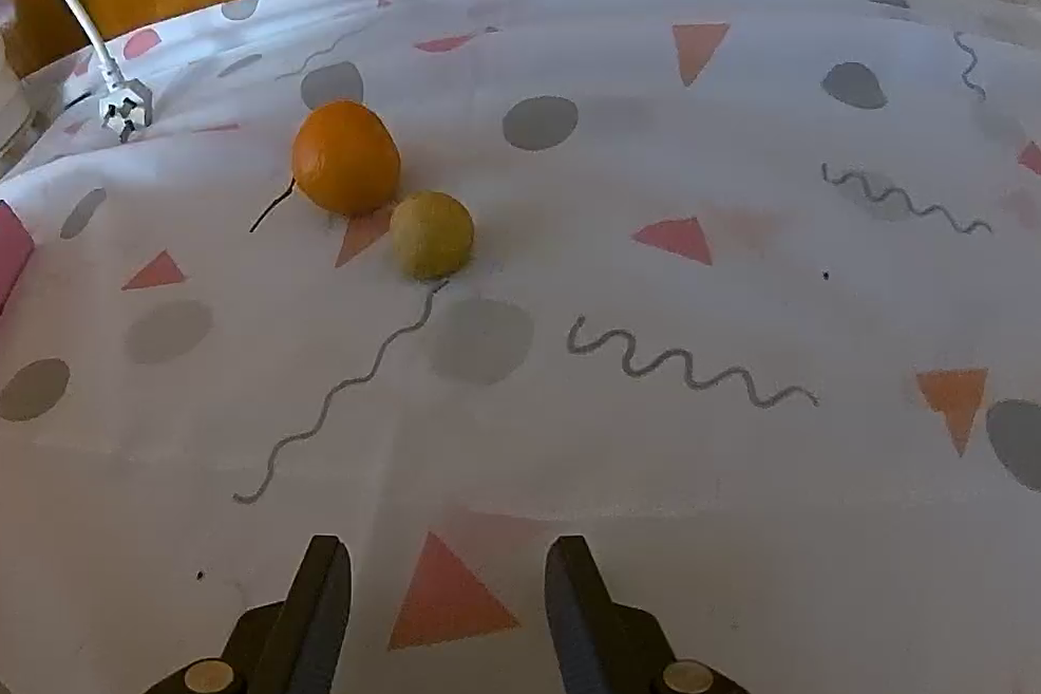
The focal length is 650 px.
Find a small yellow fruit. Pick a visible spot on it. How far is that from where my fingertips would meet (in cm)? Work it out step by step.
Where the fingertips would meet: at (450, 556), depth ≈ 12.9 cm
Small yellow fruit: at (428, 225), depth ≈ 18.7 cm
Ahead = object depth - fingertip depth = 18.7 - 12.9 = 5.8 cm
Right of the fingertips ≈ -0.6 cm
Down from the fingertips ≈ -8.1 cm
Straight-line distance = √(ahead² + right² + down²) = √(5.8² + (-0.6)² + (-8.1)²) = 10.0 cm
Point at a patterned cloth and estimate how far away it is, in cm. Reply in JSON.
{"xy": [885, 306], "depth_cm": 15.3}
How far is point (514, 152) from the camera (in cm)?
23.2
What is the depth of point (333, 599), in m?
0.106
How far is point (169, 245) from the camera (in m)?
0.239
